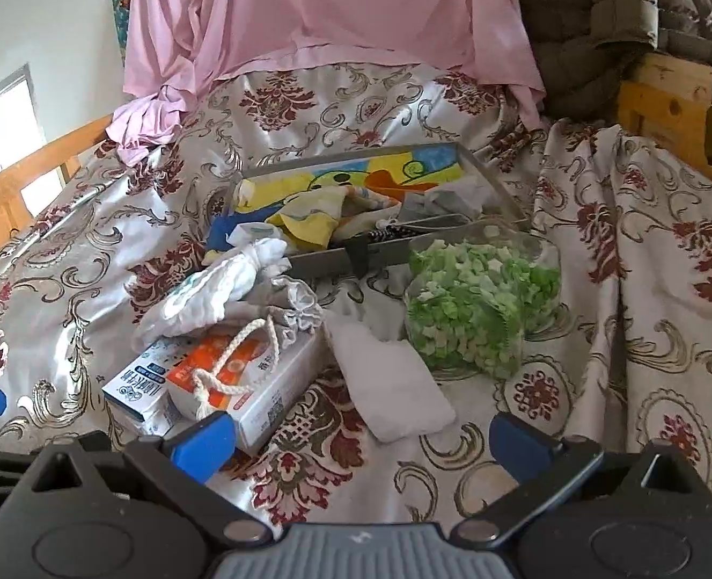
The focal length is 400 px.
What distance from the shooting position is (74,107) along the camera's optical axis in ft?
3.60

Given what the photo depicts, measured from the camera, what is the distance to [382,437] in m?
0.26

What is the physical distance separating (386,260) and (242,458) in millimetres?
242

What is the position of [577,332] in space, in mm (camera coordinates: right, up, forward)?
(189, -34, 302)

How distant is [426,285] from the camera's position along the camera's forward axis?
323mm

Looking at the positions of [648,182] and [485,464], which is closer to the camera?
[485,464]

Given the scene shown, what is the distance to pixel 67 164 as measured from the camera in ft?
2.14

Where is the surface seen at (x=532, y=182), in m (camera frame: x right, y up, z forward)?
(0.277, 0.174, 0.573)

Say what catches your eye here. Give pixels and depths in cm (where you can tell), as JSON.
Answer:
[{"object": "bright cartoon towel", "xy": [352, 175], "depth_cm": 58.5}, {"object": "orange-fronted box", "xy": [246, 376], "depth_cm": 26.7}, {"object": "white folded cloth", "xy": [393, 383], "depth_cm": 28.3}, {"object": "grey tray", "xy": [496, 183]}, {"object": "bedspread", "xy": [653, 323], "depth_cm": 24.8}]

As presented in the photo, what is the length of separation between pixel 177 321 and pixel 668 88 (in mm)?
758

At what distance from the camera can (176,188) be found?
60.5 centimetres

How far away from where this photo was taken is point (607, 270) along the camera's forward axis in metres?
0.31

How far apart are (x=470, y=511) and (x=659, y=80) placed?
71.7 centimetres

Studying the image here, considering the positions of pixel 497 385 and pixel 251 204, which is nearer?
pixel 497 385

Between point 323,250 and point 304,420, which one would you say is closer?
point 304,420

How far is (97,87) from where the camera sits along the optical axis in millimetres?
1064

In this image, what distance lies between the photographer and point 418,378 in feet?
0.94

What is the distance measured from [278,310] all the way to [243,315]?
0.03 m
